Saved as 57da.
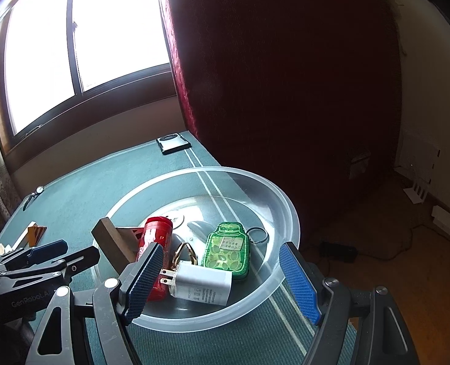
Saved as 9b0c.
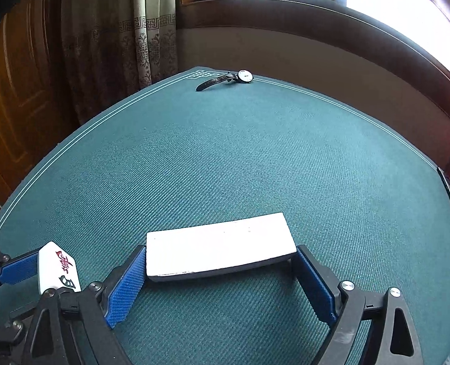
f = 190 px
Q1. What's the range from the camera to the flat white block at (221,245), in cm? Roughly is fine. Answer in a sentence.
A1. It's about 10cm away.

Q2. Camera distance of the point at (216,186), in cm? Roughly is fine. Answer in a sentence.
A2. I'd estimate 16cm.

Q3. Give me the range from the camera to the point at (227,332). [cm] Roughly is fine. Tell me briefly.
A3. Roughly 8cm from the viewpoint.

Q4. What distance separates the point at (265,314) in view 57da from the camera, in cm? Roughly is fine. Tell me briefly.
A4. 12cm, roughly.

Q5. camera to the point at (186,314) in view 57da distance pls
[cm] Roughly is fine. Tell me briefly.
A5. Close to 13cm.

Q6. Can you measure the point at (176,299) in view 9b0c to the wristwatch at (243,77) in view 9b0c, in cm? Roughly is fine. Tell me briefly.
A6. Approximately 37cm.

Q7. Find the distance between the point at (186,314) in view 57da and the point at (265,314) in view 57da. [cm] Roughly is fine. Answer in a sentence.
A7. It's about 7cm.

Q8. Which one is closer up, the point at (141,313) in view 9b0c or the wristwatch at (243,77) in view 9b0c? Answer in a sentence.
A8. The nearer one is the point at (141,313) in view 9b0c.

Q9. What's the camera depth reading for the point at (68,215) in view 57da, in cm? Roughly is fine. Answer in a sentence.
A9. It's 28cm away.

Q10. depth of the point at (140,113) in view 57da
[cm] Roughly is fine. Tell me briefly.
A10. 68cm, roughly.

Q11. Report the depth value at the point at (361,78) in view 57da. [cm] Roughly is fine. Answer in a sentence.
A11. The camera is 68cm from the point at (361,78) in view 57da.

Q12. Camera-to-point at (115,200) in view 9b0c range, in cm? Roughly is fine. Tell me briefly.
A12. Roughly 15cm from the viewpoint.

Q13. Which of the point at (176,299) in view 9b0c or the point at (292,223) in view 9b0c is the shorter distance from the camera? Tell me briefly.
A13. The point at (176,299) in view 9b0c.

